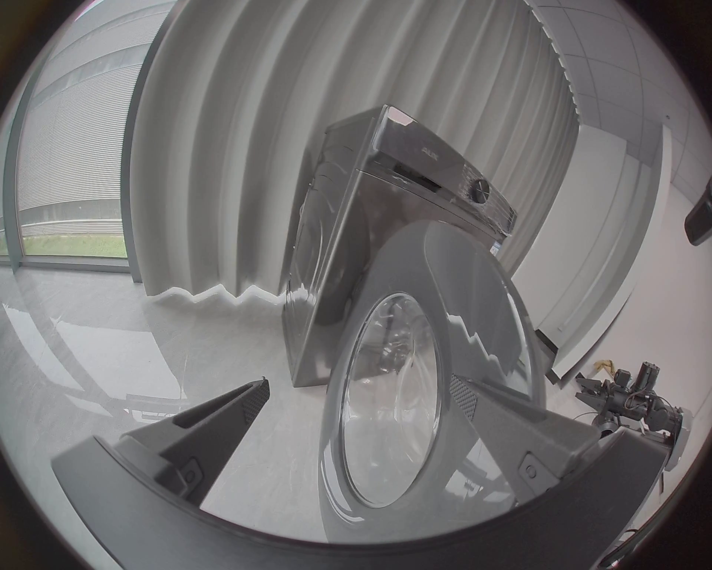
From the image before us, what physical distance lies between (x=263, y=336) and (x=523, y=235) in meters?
2.614

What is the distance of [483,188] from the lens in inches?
14.79

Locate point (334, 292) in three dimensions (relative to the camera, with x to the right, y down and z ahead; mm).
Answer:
(-44, 19, 423)

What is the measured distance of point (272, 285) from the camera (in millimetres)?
945

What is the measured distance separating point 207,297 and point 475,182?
1166 mm

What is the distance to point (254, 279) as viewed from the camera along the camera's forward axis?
92.6 centimetres

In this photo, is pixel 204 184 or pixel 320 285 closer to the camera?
pixel 320 285

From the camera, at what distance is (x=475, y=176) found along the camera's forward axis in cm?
36.7

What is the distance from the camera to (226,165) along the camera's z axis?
0.583m

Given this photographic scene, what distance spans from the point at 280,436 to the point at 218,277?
0.778m

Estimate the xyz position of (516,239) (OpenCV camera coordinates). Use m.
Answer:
(1.726, -0.473, 1.654)

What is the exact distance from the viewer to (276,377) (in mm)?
655

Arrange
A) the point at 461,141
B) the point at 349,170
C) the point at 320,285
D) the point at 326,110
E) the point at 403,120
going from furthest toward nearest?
the point at 461,141 > the point at 326,110 > the point at 320,285 > the point at 349,170 > the point at 403,120

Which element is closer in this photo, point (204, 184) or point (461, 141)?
point (204, 184)

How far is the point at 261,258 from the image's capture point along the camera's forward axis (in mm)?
863

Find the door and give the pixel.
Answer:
[483,312]

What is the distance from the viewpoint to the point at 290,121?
55.8 centimetres

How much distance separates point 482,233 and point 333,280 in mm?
448
